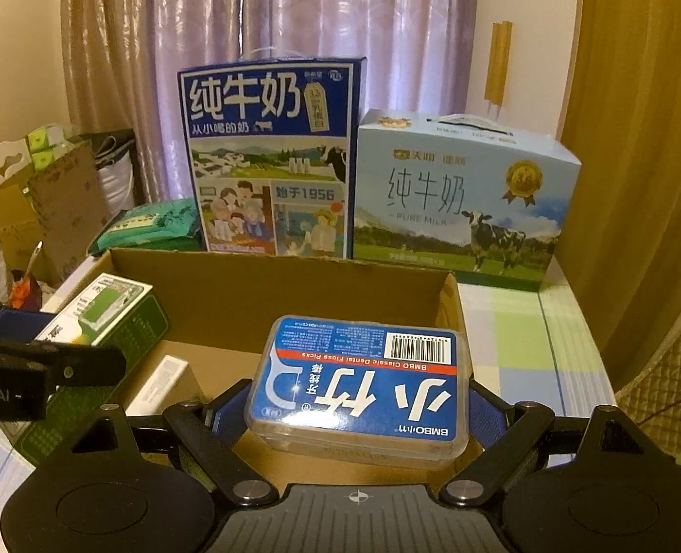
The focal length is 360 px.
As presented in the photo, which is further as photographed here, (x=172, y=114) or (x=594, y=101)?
(x=172, y=114)

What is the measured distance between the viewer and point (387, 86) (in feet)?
3.892

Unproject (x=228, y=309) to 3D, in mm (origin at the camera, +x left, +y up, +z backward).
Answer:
(109, -31, -341)

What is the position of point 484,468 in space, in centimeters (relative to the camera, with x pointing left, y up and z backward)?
(-2.8, -3.7, -6.0)

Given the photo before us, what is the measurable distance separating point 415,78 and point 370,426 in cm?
129.7

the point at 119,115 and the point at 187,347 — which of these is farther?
the point at 119,115

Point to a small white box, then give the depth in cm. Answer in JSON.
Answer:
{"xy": [157, 384], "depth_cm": 26.0}

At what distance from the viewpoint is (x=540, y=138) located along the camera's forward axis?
0.411 m

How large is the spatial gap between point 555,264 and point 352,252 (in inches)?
13.43

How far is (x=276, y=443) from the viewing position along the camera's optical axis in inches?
4.53

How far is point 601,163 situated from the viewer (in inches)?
18.23

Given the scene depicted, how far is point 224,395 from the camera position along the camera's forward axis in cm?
11.4

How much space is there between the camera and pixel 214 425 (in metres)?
0.097

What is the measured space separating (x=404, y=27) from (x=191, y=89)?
1001 mm

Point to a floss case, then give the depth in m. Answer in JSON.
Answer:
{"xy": [364, 389], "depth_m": 0.117}

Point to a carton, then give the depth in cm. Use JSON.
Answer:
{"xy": [461, 199], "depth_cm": 41.3}

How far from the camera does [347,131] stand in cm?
39.3

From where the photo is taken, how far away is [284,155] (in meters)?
0.422

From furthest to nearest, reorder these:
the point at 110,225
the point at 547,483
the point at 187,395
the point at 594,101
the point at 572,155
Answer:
1. the point at 110,225
2. the point at 594,101
3. the point at 572,155
4. the point at 187,395
5. the point at 547,483

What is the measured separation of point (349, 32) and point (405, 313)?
1189mm
